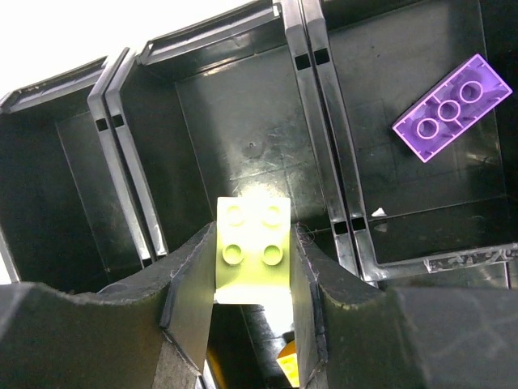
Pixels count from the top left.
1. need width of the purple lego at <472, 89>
33 millimetres
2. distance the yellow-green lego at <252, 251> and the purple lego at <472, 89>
170 millimetres
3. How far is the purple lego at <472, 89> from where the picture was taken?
194 millimetres
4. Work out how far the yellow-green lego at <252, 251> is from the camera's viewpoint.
139 millimetres
